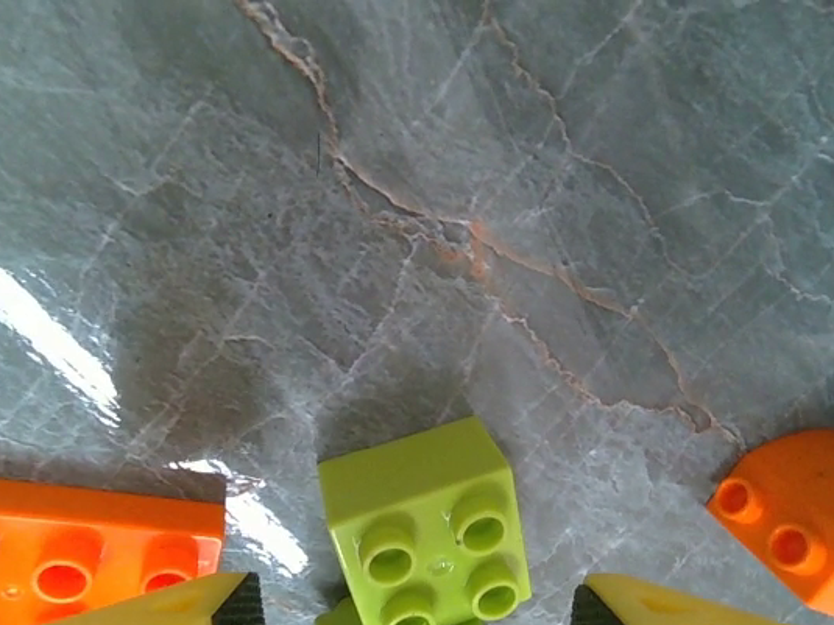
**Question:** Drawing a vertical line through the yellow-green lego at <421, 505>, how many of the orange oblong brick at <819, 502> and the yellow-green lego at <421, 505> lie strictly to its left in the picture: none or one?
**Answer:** None.

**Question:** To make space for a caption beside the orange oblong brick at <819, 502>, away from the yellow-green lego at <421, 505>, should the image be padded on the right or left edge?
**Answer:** Right.

